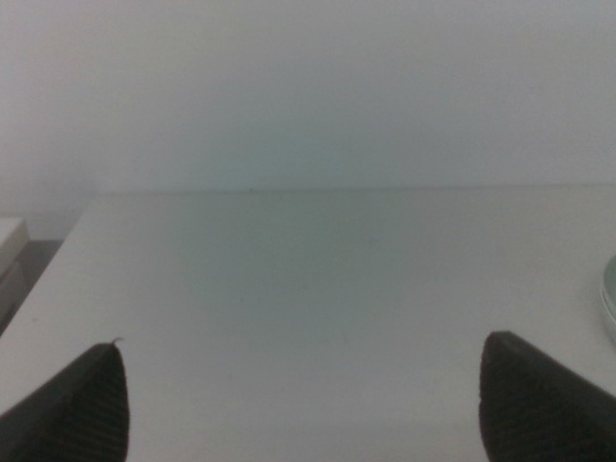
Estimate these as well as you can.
The real-world distance between the spot at (49, 166) and the spot at (136, 406) is approximately 0.36 metres.
The distance from the camera to the spot at (136, 406) comes out to 0.36 metres.
The z-distance from the camera to the spot at (49, 166) is 0.62 metres.
Between the spot at (336, 407) and the spot at (386, 188), the lens is nearest to the spot at (336, 407).
Along the camera's viewing axis, the spot at (19, 86) is 0.58 metres out.
A straight line from the spot at (336, 407) to the spot at (386, 188) would be 0.35 metres long.
From where the picture was taken, the spot at (356, 22) is about 0.58 metres away.
In this image, the depth of the spot at (521, 41) is roughly 0.60 metres.
